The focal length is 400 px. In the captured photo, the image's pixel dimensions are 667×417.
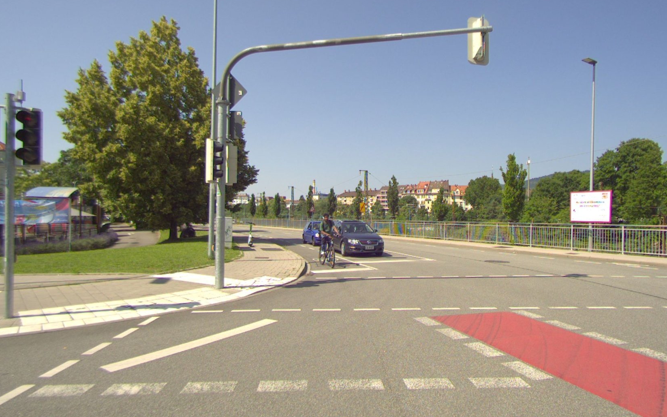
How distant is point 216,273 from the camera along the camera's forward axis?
28.7 ft

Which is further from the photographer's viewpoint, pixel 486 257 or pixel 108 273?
pixel 486 257

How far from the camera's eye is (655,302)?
23.0 ft

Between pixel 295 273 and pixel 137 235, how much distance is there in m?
27.4

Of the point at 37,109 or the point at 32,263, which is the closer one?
the point at 37,109

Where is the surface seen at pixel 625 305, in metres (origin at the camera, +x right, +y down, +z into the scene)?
(5.12, 1.64, 6.81)

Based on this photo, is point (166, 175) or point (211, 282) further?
point (166, 175)

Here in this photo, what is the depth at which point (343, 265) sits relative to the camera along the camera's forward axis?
12.4m

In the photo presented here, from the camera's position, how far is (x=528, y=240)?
73.6 ft

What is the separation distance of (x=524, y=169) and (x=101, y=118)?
2398cm

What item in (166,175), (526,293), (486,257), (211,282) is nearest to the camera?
(526,293)

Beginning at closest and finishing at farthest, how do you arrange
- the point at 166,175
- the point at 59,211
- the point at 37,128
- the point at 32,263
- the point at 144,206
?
the point at 37,128 < the point at 32,263 < the point at 59,211 < the point at 166,175 < the point at 144,206

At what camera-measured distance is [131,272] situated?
942 centimetres

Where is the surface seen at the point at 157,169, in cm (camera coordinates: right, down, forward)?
(-890, -189, 2056)

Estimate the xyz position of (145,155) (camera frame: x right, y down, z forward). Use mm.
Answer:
(-9392, -2527, 20322)

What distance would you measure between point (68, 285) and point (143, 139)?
1391 cm

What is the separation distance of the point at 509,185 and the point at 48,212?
79.1 feet

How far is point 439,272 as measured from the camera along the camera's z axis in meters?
11.0

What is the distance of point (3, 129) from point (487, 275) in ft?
33.4

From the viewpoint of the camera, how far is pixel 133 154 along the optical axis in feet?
64.7

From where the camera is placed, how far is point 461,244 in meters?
22.6

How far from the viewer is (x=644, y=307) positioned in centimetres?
654

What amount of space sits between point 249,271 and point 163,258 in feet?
9.52
